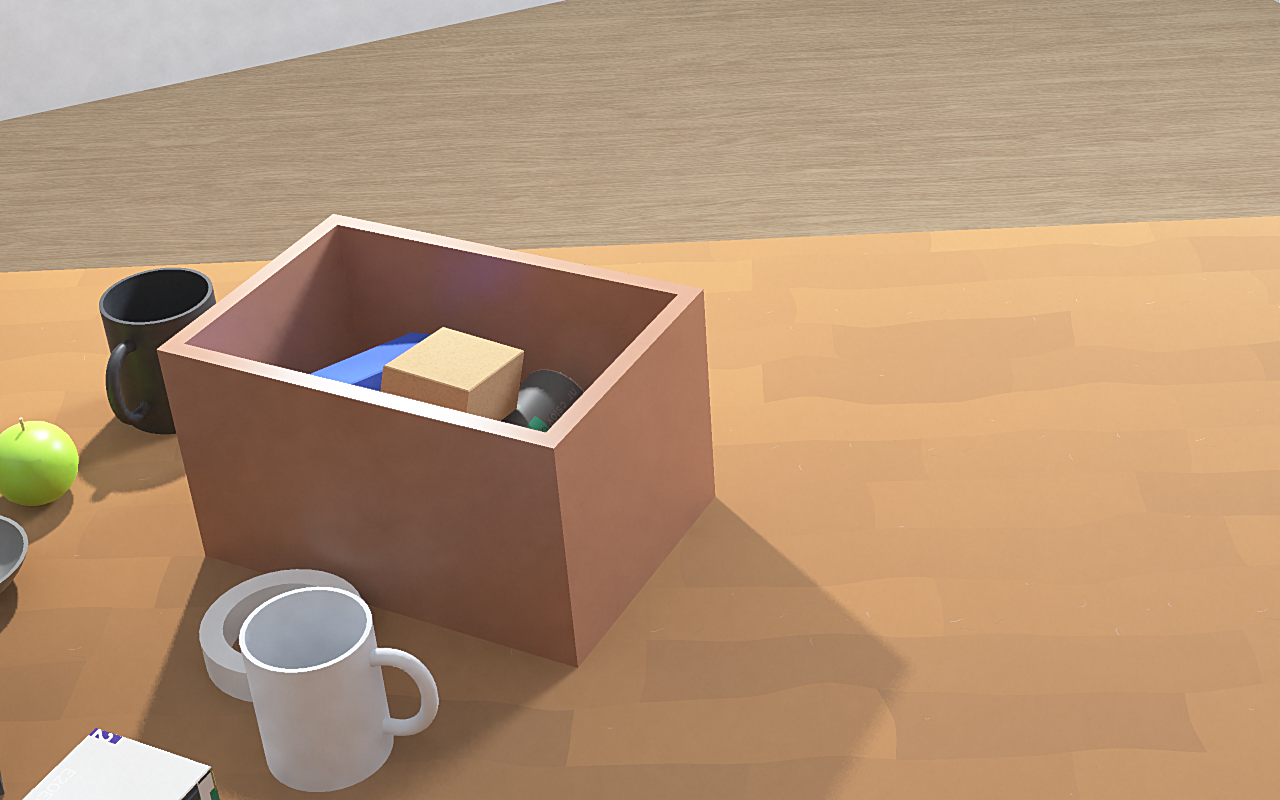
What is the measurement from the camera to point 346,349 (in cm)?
146.3

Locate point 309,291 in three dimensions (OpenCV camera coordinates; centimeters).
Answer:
(-23.5, -7.7, 140.6)

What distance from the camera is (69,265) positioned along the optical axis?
373.8 cm

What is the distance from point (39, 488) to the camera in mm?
1418

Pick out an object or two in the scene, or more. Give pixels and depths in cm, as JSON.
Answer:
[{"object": "box", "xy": [458, 374], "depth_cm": 126.1}]

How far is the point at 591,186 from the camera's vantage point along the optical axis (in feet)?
12.688

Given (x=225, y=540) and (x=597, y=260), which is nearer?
(x=225, y=540)

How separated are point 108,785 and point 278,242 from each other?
2.702 m

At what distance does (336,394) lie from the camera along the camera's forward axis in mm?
1229

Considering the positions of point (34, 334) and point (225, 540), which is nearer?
point (225, 540)

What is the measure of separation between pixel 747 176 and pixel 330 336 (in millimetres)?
2487

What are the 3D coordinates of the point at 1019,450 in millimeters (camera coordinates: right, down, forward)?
(273, 36, 1423)

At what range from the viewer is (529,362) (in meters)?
1.401

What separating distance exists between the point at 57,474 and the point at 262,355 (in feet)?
0.607

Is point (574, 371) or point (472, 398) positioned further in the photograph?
point (574, 371)

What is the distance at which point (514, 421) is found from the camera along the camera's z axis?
1.320 metres

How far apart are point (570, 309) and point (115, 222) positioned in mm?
2719

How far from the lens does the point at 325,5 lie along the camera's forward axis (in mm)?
4472
